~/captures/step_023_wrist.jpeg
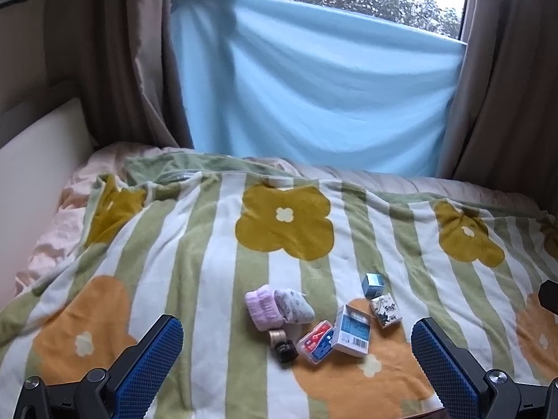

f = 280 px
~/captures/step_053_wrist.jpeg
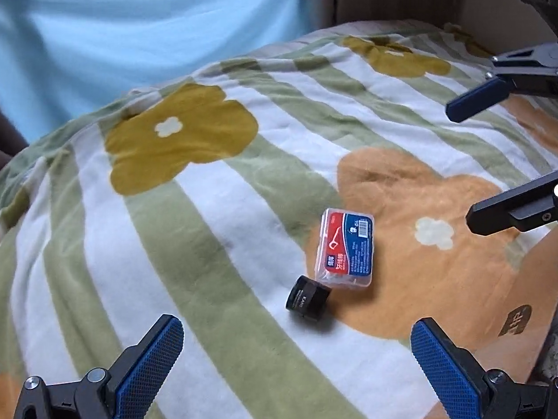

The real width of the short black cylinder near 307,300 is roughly 33 mm.
